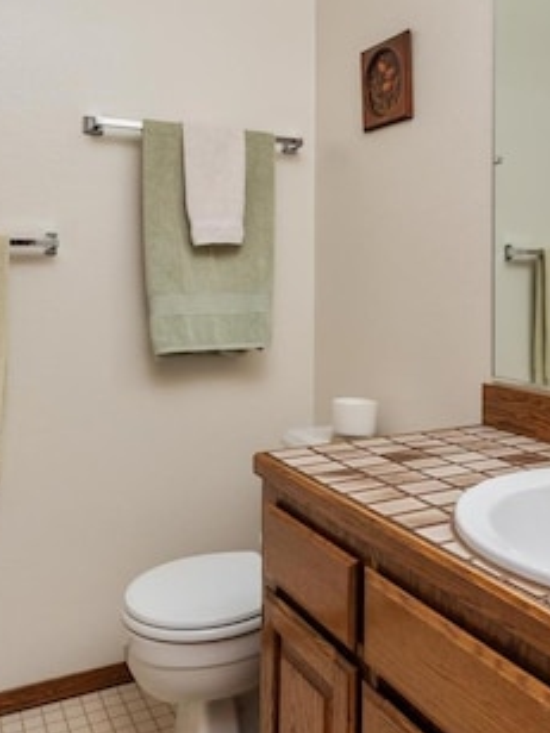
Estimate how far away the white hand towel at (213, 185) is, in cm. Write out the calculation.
Edge pixels: (213, 125), (213, 246)
Actual size ≈ 34.2 cm
Apparent size = 246 - 125 = 121 px
Focal length ≈ 710 px
Depth = focal length * actual size / apparent size = 710 * 34.2 / 121 = 200.7 cm
